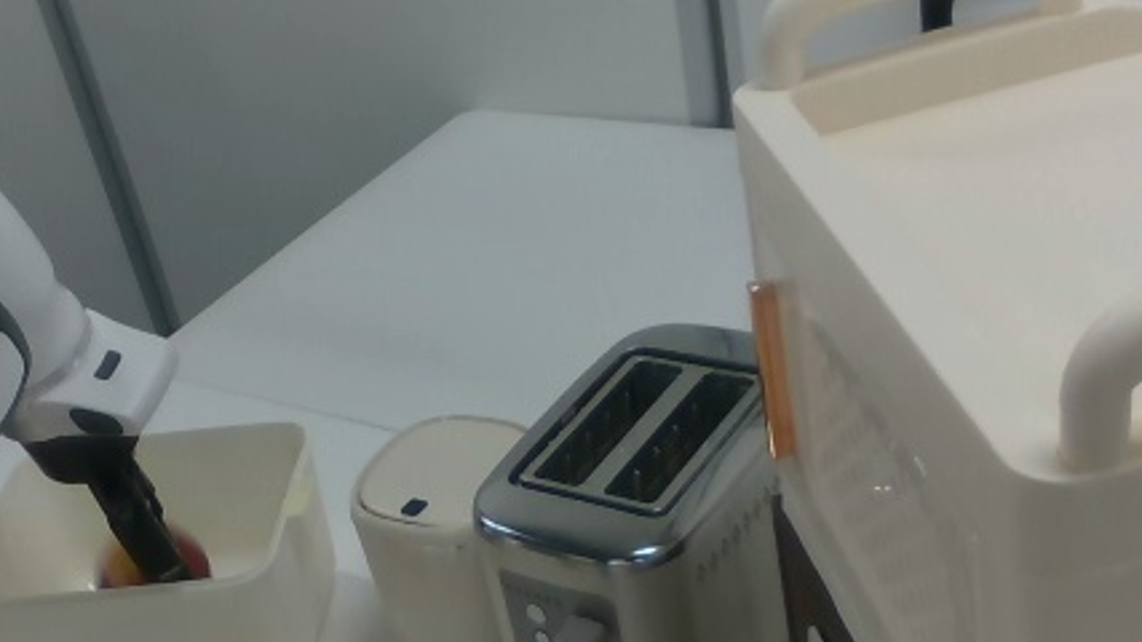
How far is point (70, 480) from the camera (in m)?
1.048
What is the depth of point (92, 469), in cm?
104.2
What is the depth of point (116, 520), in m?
1.040
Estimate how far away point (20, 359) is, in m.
0.922
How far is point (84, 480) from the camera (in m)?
1.048
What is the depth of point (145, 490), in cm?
108.4
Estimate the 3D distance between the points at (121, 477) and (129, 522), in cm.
3.3
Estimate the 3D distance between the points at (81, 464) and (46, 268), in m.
0.142
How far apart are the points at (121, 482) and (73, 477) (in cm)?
3.2
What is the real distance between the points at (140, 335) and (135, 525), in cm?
12.9
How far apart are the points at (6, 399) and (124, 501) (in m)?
0.157
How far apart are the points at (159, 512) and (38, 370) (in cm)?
15.9
